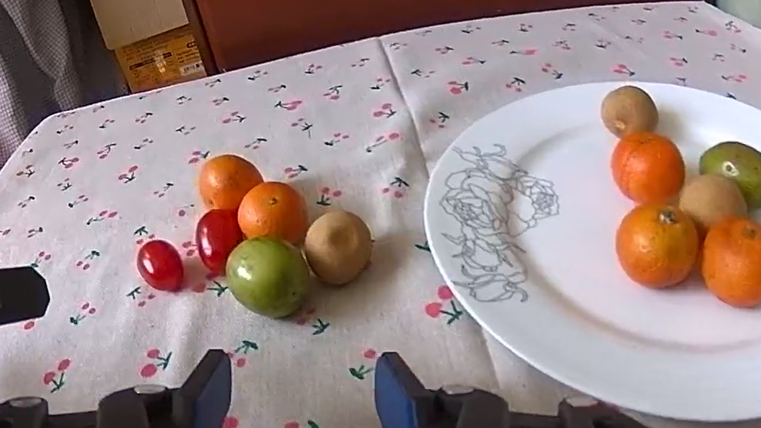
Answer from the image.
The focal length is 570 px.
[request] In the frame, is the green fruit @ (268, 276) to the right or to the left of the white plate @ (576, 313)?
[reply] Left.
[request] In terms of width, is the green fruit @ (268, 276) smaller than 0.048 metres? Yes or no?
[reply] Yes.
